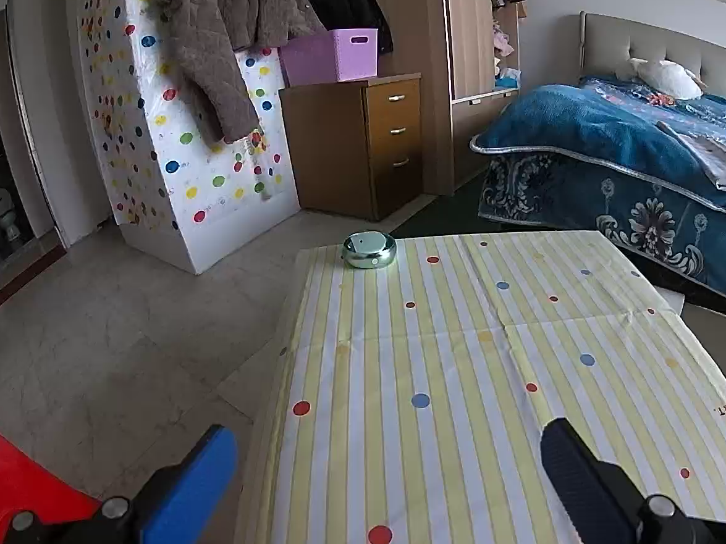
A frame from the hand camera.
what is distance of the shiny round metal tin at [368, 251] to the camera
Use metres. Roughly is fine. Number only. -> 0.45
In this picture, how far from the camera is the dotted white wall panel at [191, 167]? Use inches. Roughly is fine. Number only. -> 45
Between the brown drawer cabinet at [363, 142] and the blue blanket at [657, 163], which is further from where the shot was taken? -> brown drawer cabinet
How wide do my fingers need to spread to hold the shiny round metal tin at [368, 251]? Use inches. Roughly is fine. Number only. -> 3
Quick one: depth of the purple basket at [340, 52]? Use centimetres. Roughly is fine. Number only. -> 112
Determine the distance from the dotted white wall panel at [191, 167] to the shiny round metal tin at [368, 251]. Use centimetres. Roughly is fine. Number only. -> 107
